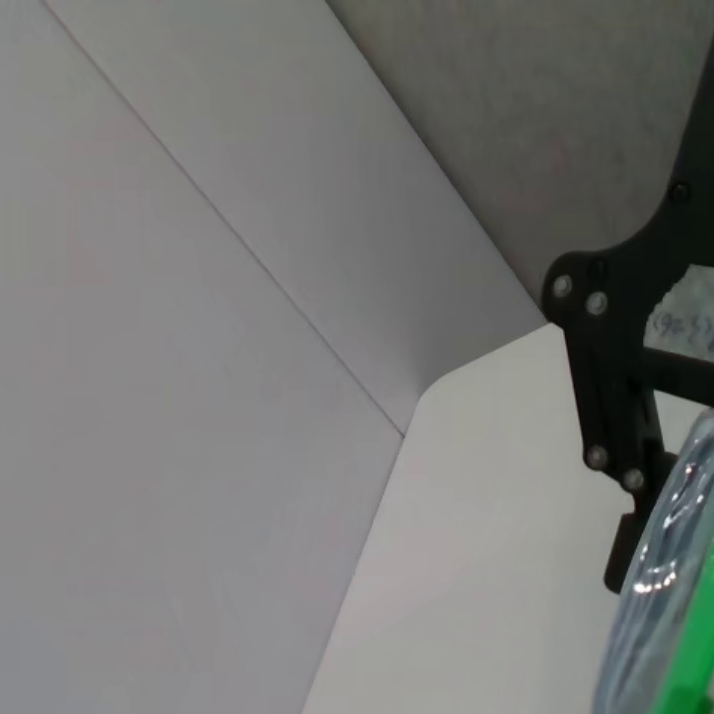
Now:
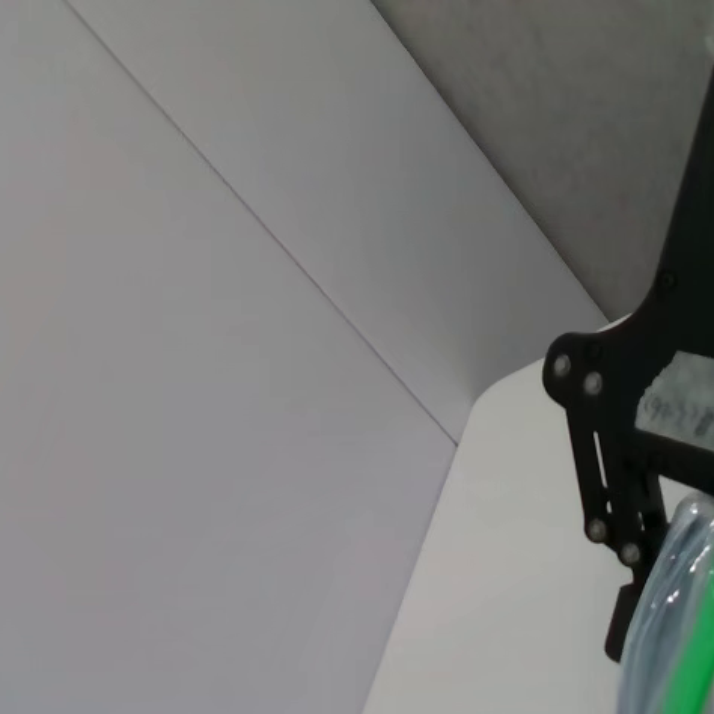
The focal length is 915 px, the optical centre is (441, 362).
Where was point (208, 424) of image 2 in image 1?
[149, 405]
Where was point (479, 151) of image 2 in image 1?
[427, 149]
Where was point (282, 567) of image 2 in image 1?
[223, 556]
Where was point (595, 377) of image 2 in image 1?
[599, 296]
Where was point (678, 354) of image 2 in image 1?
[691, 268]
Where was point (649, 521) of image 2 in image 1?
[650, 449]
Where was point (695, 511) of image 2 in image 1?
[710, 426]
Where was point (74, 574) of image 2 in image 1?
[3, 555]
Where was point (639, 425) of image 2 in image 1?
[647, 343]
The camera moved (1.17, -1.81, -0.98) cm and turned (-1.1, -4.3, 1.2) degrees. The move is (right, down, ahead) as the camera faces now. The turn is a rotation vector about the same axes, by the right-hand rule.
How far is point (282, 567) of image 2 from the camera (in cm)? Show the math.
Match in image 1: (223, 556)
Lens distortion: small
Without the rotation = (223, 556) rotated by (1.1, 4.3, -1.2) degrees = (299, 539)
Disparity in y = 539 - 567 = -28 px
Pixels from centre = 539 - 362 = 177 px
Depth = (focal length * move down - pixels from centre * move ahead) / disparity = (915 * (-1.81) - 177 * (-0.98)) / (-28) = (-1656.15 - (-173.46)) / (-28) = -1482.69 / (-28) = 53.0 cm
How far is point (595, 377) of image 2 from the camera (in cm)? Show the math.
Match in image 1: (599, 296)
Lens distortion: small
Without the rotation = (599, 296) rotated by (1.1, 4.3, -1.2) degrees = (669, 273)
Disparity in y = 273 - 377 = -104 px
Pixels from centre = 273 - 362 = -89 px
Depth = (focal length * move down - pixels from centre * move ahead) / disparity = (915 * (-1.81) - (-89) * (-0.98)) / (-104) = (-1656.15 - 87.22) / (-104) = -1743.37 / (-104) = 16.8 cm
